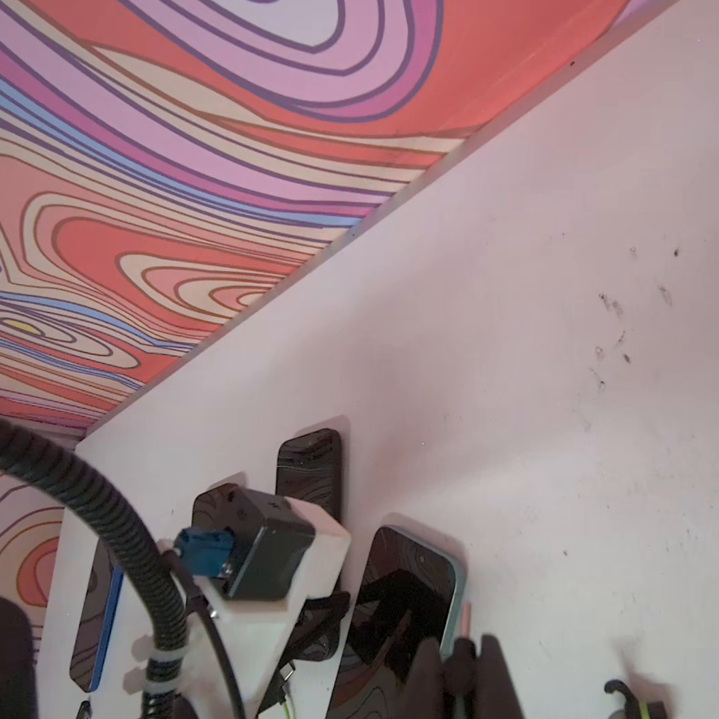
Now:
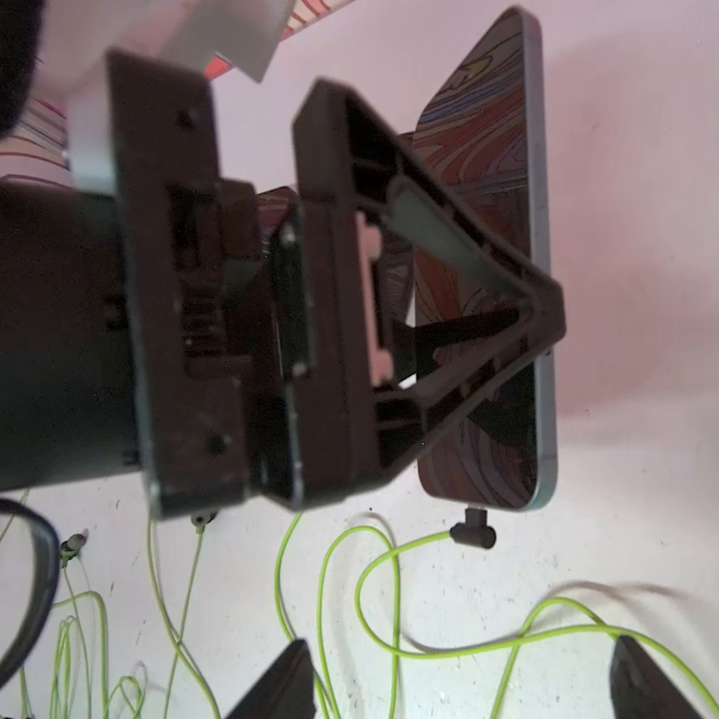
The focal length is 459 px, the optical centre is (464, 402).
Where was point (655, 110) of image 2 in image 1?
[485, 399]
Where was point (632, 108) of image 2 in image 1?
[468, 399]
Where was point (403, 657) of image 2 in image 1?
out of view
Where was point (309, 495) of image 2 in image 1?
moved
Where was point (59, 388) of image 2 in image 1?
moved
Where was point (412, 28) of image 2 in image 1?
[306, 330]
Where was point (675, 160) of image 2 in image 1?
[506, 443]
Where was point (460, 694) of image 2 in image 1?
out of view
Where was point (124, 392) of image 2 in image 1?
out of view
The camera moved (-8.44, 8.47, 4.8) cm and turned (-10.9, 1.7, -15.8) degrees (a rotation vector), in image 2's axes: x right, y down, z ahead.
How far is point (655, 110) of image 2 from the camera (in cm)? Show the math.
In image 1: (485, 399)
Lens distortion: small, but non-square pixels can throw off triangulation
Estimated depth: about 22.9 cm
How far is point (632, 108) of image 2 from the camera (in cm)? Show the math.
In image 1: (468, 399)
Lens distortion: small, but non-square pixels can throw off triangulation
Estimated depth: about 23.5 cm
